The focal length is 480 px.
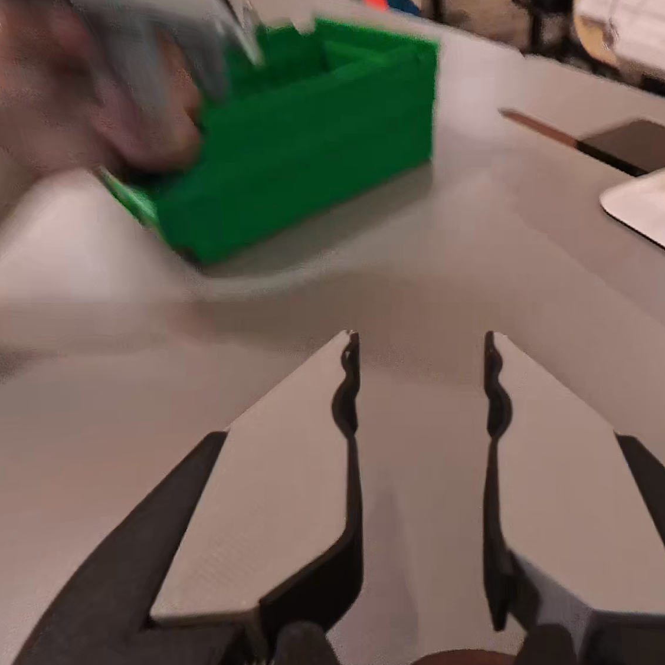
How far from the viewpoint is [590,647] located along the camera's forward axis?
0.054 meters

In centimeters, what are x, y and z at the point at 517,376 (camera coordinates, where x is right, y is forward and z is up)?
(4.4, 10.4, -1.1)

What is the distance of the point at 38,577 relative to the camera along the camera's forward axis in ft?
0.818

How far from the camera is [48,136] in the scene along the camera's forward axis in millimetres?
278

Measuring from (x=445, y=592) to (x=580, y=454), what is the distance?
5.74 inches

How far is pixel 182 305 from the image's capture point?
0.399 m

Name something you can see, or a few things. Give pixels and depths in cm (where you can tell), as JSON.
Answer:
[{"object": "green bin", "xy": [323, 121], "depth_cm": 42.0}, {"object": "table", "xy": [593, 397]}]

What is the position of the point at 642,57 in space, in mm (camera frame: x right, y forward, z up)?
(193, 278, 167)

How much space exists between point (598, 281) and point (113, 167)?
0.315 meters

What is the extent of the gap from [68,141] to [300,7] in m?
1.115

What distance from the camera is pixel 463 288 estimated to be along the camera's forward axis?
0.345 metres

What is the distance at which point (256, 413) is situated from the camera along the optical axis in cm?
10.2

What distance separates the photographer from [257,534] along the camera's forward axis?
74 mm

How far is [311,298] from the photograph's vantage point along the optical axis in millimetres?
372
